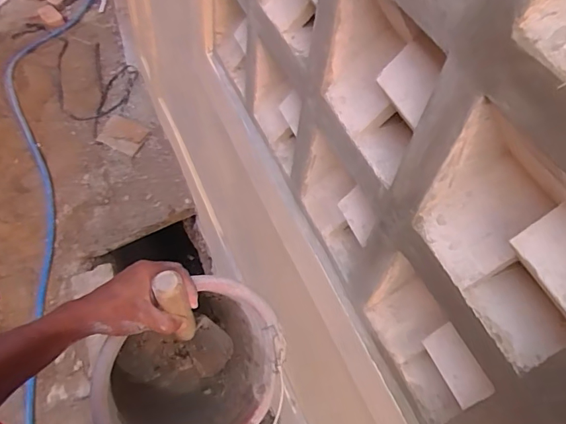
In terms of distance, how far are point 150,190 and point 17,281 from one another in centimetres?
50.7

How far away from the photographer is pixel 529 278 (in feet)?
1.389

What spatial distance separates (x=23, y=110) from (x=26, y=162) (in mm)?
228

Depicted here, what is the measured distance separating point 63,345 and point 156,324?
0.098 meters

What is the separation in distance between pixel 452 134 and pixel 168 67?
1457mm

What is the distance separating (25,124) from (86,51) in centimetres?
45.1

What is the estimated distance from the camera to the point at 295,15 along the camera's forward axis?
608mm

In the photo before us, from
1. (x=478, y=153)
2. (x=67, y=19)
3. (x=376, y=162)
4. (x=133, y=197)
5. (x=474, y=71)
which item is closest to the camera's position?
(x=474, y=71)

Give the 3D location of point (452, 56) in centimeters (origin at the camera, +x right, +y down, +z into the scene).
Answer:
(12.5, -11.5, 35.0)

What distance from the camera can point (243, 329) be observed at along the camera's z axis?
0.660 meters

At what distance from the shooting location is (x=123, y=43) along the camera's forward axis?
192.3 cm

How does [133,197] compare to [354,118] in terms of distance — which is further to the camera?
[133,197]

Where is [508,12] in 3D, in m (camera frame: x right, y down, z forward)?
(0.138, -0.122, 0.293)

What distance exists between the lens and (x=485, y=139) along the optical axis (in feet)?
1.240

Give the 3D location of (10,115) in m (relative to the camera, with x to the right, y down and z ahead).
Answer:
(-0.968, -0.344, 1.629)

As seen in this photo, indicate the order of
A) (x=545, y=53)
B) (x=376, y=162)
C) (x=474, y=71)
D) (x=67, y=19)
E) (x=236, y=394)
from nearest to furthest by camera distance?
(x=545, y=53)
(x=474, y=71)
(x=376, y=162)
(x=236, y=394)
(x=67, y=19)

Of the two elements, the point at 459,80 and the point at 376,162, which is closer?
the point at 459,80

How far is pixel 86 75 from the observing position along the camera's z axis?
5.912 ft

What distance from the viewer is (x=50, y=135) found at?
64.94 inches

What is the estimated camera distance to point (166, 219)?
1.544 metres

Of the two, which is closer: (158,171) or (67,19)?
(158,171)

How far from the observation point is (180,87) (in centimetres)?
162.8

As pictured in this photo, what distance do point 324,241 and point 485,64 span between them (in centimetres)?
38.9
